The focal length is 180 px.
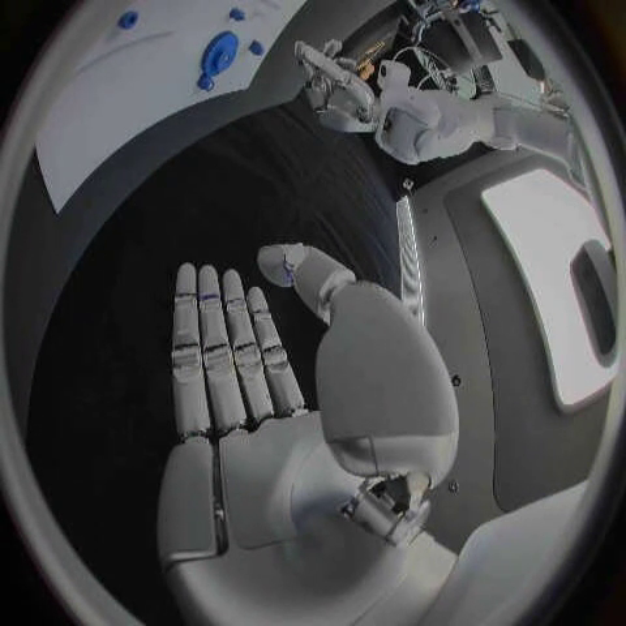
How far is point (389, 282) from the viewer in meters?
1.50

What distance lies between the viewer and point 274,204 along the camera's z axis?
2.470 feet

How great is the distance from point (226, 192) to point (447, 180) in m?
2.88

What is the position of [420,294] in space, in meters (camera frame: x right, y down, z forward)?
(1.120, -0.150, 1.540)

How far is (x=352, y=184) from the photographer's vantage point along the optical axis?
139.5cm

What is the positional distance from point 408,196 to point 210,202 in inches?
117.35

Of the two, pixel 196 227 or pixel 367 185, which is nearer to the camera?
pixel 196 227

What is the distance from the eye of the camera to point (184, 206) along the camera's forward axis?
467 millimetres

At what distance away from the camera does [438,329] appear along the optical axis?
1300 millimetres

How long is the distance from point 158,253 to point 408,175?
316.8 cm

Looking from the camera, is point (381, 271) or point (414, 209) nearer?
point (381, 271)

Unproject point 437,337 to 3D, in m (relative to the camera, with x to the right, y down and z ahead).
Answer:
(1.125, 0.170, 1.282)

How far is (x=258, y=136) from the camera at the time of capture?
2.470ft

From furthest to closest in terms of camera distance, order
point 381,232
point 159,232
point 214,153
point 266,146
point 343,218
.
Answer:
point 381,232 → point 343,218 → point 266,146 → point 214,153 → point 159,232

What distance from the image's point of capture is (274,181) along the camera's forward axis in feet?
2.54

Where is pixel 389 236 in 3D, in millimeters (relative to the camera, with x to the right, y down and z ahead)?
(898, -678, 1759)

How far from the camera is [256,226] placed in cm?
66.7

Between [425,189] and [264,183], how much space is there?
8.683ft

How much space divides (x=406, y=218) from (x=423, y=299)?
3.852ft

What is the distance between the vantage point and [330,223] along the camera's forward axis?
1.03 meters

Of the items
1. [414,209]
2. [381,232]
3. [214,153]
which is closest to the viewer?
[214,153]

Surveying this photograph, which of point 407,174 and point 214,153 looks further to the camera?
point 407,174

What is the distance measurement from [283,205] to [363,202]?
3.259 feet
